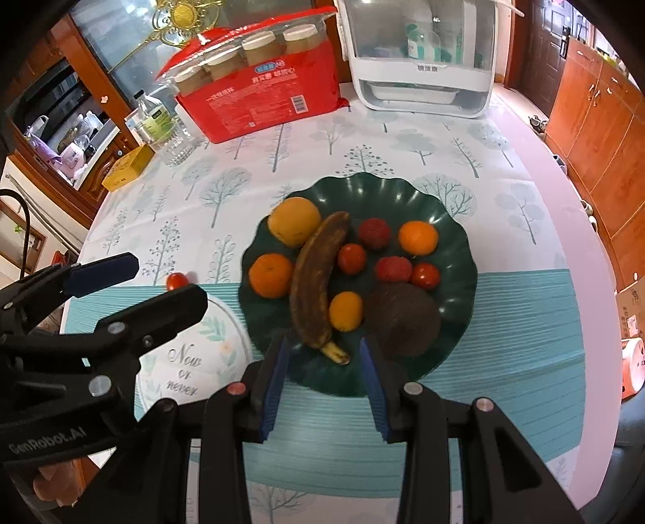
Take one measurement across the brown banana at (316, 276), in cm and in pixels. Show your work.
Real size ≈ 12.4 cm
Opposite edges: (305, 344), (326, 218)
Size in the image = sqrt((326 - 305)^2 + (344 - 218)^2) = 128 px
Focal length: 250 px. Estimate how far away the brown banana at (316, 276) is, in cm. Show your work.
Depth = focal length * real size / size in the image = 250 * 12.4 / 128 = 24.2 cm
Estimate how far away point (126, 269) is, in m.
0.13
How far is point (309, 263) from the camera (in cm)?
22.5
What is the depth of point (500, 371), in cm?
18.4
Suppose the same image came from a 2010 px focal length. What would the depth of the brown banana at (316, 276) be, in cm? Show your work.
Depth = focal length * real size / size in the image = 2010 * 12.4 / 128 = 194.7 cm
